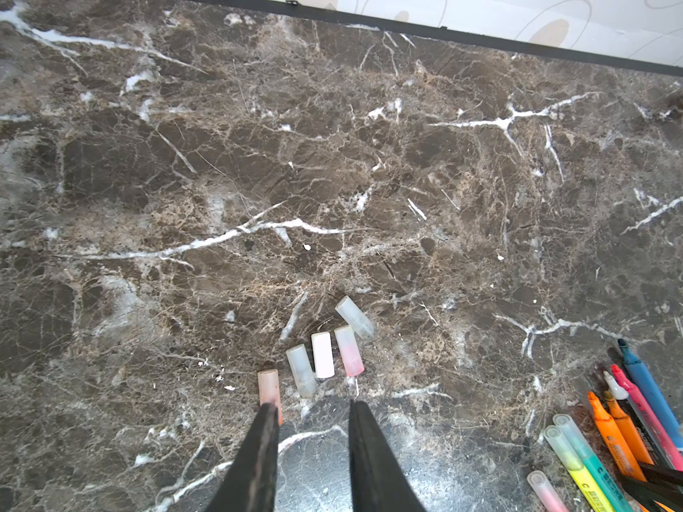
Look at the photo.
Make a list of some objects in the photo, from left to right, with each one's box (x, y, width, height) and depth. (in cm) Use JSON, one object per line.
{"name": "pink marker cap", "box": [257, 369, 26, 55], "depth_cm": 21.2}
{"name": "white marker cap", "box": [311, 332, 24, 46], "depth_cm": 22.8}
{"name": "translucent marker cap", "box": [527, 470, 23, 19], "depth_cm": 26.8}
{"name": "translucent marker cap", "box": [544, 425, 40, 46], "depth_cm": 26.8}
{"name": "yellow marker", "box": [544, 425, 70, 87], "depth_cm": 26.8}
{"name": "teal marker", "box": [553, 414, 80, 98], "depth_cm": 27.4}
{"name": "translucent marker cap", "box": [553, 414, 41, 46], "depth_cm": 27.1}
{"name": "orange marker", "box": [604, 390, 50, 75], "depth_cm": 28.7}
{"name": "translucent marker cap", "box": [604, 371, 25, 29], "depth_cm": 29.4}

